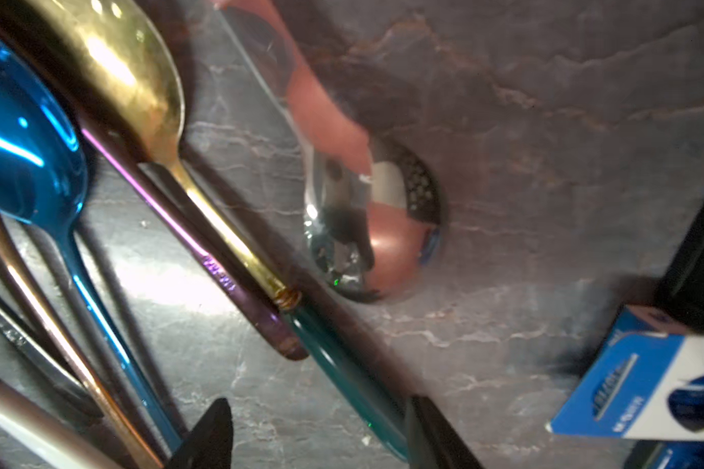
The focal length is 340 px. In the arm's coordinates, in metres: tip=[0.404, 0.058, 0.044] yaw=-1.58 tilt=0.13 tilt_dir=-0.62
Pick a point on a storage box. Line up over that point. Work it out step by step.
Storage box: at (667, 385)
Going straight down, the gripper lands at: (316, 359)
Error right in the image ≈ 0.127 m
Error up in the image ≈ -0.013 m
Image right, in the arm's axes = (cos(yaw), sin(yaw)) = (cos(-1.58), sin(-1.58)) = (-0.009, -1.000)
Image up, in the arm's axes = (-sin(yaw), cos(yaw)) = (1.000, -0.009)
Move = error right · image right + error up · image up = 0.127 · (-0.009, -1.000) + (-0.013) · (1.000, -0.009) = (-0.014, -0.127) m
New position = tip + move = (0.404, 0.058) + (-0.014, -0.127) = (0.390, -0.069) m
Distance to move = √((-0.014)² + (-0.127)²) = 0.128 m
Lined up before moving (within 0.02 m)? 0.128 ≥ 0.02, so no
